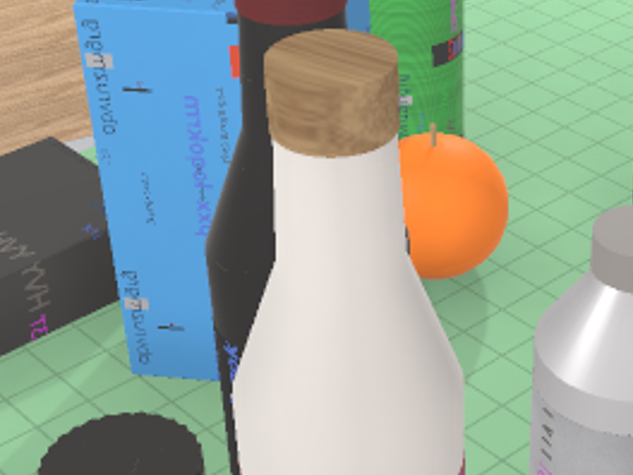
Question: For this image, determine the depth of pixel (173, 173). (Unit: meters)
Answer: 0.568

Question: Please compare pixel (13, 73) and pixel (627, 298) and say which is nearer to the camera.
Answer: pixel (627, 298)

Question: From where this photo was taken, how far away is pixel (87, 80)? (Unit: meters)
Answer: 0.554

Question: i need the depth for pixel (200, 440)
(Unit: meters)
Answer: 0.590

